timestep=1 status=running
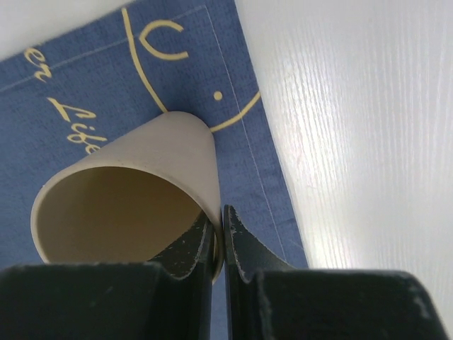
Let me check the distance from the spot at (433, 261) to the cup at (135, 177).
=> Around 31.2 centimeters.
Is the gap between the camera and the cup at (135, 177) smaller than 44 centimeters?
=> yes
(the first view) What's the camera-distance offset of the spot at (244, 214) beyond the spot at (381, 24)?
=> I'd say 6.7 centimeters.
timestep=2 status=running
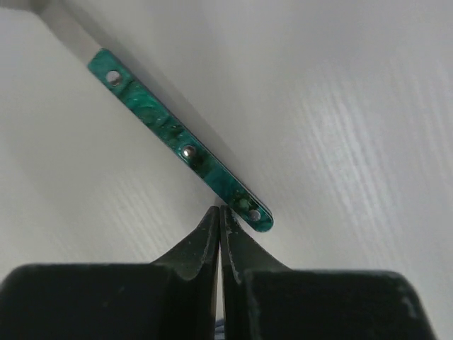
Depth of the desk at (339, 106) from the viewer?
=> I'd say 12.7 centimeters.
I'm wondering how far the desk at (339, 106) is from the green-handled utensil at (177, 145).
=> That's roughly 7.7 centimeters.
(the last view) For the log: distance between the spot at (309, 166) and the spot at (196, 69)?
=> approx 7.1 centimeters
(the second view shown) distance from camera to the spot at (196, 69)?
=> The camera is 12.7 centimeters from the spot at (196, 69).
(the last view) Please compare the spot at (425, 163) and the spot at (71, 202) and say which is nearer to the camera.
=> The spot at (425, 163) is the nearer one.
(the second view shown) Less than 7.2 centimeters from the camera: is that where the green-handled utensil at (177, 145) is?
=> no
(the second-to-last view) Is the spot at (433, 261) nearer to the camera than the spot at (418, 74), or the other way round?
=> The closer one is the spot at (418, 74).
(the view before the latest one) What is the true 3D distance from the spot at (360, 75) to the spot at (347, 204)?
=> Around 11.8 centimeters, point to point.
